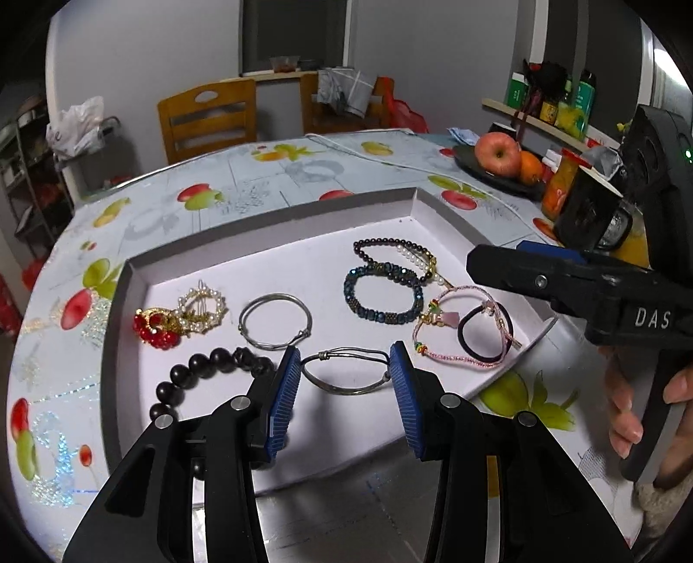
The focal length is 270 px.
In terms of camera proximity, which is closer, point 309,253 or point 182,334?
point 182,334

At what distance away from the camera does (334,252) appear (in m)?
0.235

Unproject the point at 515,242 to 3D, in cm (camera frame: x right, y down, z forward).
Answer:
(20.9, -5.4, 27.9)

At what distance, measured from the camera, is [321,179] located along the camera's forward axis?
352 millimetres

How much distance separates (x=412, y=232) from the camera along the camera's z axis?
0.866 ft

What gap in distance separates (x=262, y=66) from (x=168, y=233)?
45.04 inches

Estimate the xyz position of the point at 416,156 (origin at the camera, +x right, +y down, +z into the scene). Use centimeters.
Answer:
(13.2, -24.4, 45.0)

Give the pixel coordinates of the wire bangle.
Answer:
[344, 372]

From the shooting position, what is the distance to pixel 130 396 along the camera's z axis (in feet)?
0.390

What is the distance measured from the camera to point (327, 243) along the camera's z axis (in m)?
0.243

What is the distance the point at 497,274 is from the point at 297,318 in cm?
13.2

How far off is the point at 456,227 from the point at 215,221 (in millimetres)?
255

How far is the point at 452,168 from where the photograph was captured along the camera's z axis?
1.409ft

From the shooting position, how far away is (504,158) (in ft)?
1.140

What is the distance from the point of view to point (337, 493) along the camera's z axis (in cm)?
10.8

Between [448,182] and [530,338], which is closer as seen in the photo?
[530,338]

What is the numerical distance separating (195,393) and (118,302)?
95 mm

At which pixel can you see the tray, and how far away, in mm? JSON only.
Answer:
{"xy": [125, 286], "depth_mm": 161}
